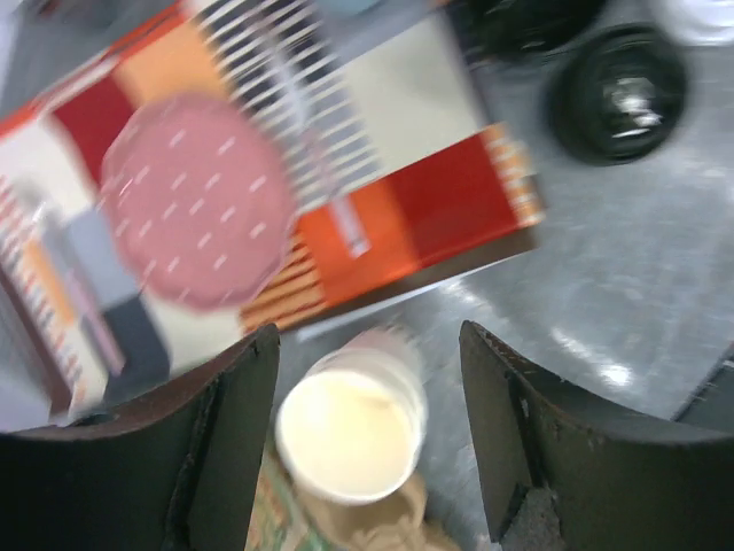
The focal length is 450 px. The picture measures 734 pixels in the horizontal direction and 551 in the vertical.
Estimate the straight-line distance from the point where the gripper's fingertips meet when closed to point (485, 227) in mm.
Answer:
244

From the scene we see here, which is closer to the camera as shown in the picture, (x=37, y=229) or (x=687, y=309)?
(x=687, y=309)

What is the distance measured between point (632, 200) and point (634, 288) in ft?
0.231

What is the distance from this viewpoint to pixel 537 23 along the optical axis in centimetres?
31.6

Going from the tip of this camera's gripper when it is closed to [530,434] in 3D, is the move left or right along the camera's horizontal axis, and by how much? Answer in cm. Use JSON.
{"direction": "right", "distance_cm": 3.0}

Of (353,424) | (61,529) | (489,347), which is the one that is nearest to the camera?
(61,529)

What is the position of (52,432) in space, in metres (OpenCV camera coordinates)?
(-0.049, 0.024, 0.068)

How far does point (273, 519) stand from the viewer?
381mm

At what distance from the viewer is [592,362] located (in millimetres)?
376

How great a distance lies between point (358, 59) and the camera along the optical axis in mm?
369

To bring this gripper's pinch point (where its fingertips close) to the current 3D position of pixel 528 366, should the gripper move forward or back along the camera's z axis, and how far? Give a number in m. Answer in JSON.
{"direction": "back", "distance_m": 0.046}

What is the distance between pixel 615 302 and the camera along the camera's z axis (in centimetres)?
36.4

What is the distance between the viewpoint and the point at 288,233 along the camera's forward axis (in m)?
0.400

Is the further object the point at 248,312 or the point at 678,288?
the point at 248,312

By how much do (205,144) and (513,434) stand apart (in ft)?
1.282

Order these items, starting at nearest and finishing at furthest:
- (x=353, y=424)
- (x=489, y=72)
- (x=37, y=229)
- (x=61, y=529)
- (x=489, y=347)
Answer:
(x=61, y=529) → (x=489, y=347) → (x=353, y=424) → (x=489, y=72) → (x=37, y=229)

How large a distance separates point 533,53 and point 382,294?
0.223 meters

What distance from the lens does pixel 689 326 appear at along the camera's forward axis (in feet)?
1.164

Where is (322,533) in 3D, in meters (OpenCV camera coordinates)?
(-0.046, 0.230, 0.401)

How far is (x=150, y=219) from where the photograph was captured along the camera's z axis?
43.1 cm

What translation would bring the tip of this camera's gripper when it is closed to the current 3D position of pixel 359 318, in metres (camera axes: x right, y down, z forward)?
(-0.011, 0.019, 0.265)

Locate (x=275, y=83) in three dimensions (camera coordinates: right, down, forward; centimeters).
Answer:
(-8.5, -16.8, 38.7)

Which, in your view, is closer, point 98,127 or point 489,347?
point 489,347

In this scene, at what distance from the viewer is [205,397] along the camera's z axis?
0.290ft

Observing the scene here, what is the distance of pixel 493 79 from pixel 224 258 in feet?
0.920

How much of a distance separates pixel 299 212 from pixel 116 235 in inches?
7.27

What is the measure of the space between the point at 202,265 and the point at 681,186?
0.411 m
